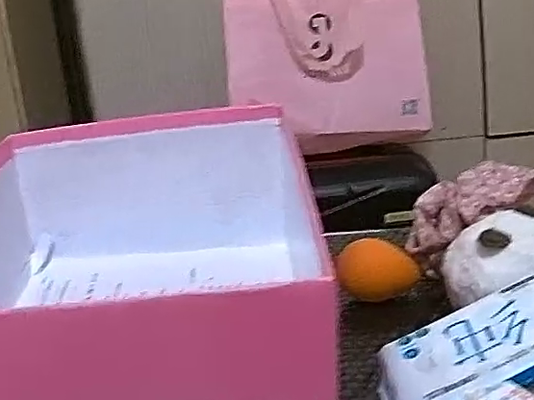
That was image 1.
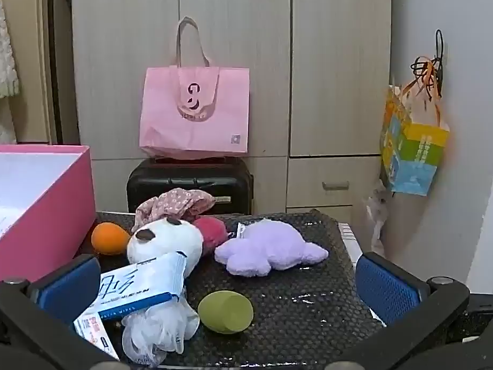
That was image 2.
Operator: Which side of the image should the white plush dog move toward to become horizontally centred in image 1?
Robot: left
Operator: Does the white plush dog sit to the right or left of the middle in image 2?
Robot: left
